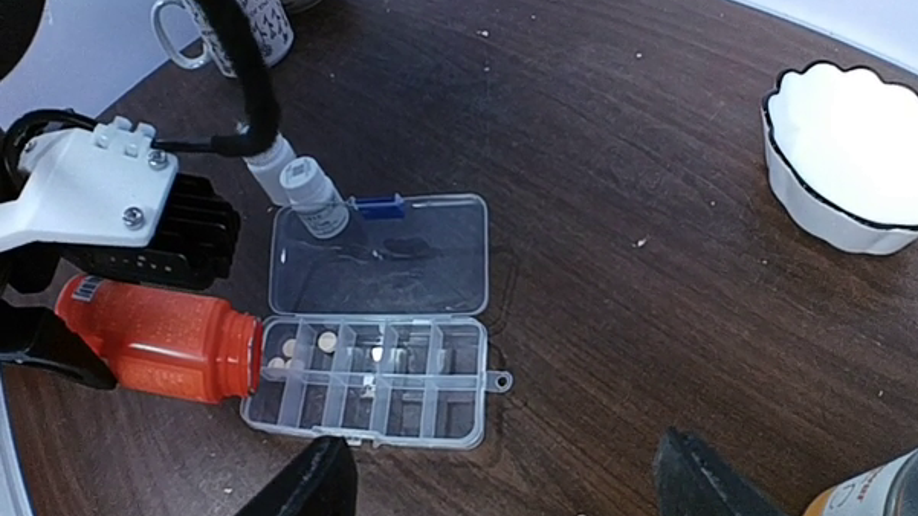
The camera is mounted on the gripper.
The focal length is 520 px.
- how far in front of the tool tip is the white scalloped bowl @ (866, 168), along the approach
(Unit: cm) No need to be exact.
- 20 centimeters
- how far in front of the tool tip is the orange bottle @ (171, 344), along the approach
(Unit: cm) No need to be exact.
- 9 centimeters
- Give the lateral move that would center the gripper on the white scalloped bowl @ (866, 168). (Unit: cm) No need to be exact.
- 24 centimeters to the right
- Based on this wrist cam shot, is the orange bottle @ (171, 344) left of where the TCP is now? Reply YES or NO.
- YES
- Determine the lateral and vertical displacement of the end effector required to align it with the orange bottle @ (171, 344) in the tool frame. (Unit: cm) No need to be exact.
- 15 centimeters to the left and 5 centimeters down
